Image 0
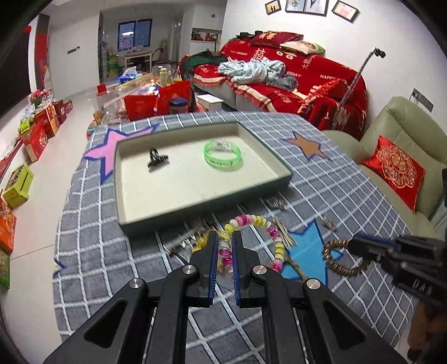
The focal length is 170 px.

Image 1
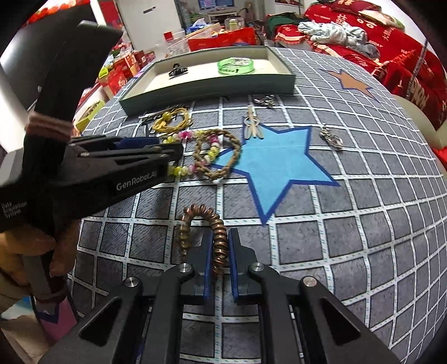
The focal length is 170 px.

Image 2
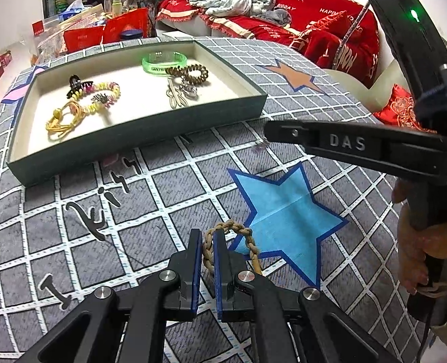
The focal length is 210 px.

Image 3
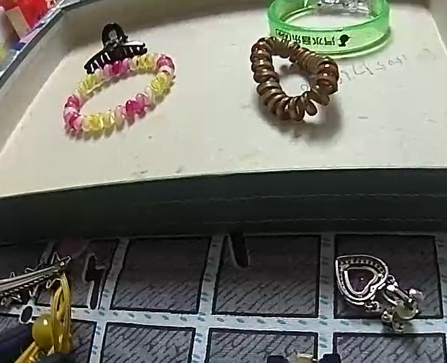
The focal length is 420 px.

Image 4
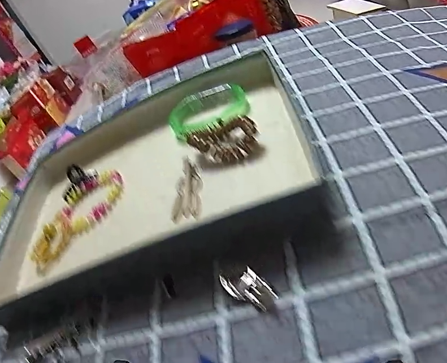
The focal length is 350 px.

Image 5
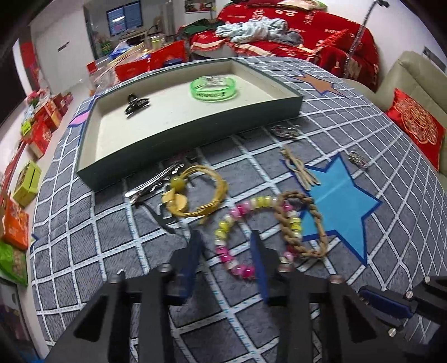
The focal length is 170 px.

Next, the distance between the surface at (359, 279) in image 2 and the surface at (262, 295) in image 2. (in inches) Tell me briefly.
Somewhere around 6.2 inches.
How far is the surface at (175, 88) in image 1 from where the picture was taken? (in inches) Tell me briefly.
I'd say 8.6 inches.
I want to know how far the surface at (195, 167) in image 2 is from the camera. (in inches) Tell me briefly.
Approximately 7.5 inches.
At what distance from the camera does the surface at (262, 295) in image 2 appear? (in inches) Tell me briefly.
Estimated at 2.6 inches.
